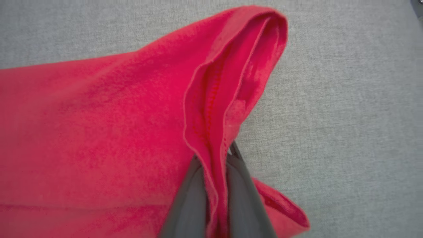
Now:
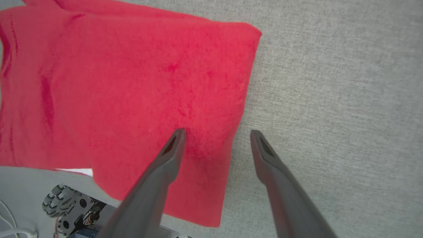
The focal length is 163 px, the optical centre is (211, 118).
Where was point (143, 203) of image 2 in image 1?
on the gripper
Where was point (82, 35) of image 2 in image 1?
out of view
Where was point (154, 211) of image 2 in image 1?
on the gripper
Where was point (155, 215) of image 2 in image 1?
on the gripper
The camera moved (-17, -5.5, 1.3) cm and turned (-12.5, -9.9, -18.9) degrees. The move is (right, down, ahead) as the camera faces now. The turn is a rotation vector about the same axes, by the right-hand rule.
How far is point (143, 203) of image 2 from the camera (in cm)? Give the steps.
In image 1: it moves with the camera, so can't triangulate
Depth by eye: about 6.1 cm
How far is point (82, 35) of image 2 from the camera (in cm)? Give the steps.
In image 1: out of view, so can't triangulate
Depth by eye: about 13.7 cm
